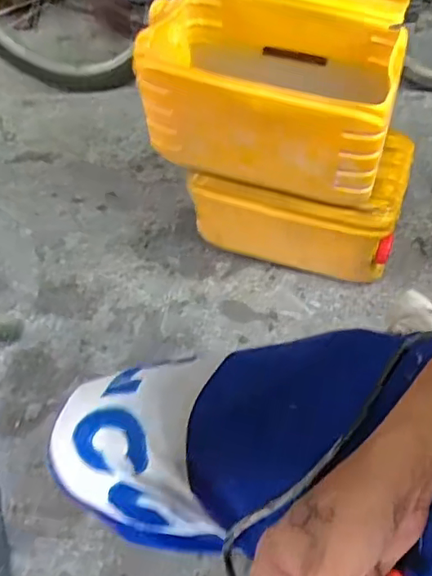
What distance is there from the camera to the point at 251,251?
1146mm

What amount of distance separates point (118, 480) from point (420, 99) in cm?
128.0

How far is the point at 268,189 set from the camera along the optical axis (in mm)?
999

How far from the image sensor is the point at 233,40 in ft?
3.437

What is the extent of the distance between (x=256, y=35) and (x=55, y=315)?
2.202 feet

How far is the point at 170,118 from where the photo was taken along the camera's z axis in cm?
93.5

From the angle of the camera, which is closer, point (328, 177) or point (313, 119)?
point (313, 119)

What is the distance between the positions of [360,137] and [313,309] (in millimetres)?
412

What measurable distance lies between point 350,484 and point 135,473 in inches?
8.03

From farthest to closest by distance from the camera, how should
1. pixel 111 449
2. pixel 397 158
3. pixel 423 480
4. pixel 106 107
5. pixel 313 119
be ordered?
1. pixel 106 107
2. pixel 397 158
3. pixel 313 119
4. pixel 111 449
5. pixel 423 480

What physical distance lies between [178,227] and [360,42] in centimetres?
54.4

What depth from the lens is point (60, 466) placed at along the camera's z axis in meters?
0.488

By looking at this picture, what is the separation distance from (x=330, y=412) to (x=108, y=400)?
0.588 feet

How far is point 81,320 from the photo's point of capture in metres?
1.186

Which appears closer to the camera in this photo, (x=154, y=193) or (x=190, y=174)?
(x=190, y=174)

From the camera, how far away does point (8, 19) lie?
1609mm

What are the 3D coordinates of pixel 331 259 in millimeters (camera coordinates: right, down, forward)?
(235, -57, 1078)

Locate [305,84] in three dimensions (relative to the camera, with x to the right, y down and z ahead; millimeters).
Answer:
(182, -397, 1074)

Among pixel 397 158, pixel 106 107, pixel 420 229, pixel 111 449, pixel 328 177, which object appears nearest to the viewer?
pixel 111 449

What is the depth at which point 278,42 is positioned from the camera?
1009 millimetres

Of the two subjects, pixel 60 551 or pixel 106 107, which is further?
pixel 106 107

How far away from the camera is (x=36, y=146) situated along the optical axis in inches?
57.46

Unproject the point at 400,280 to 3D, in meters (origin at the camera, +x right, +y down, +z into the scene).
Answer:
(0.390, -0.016, 1.114)
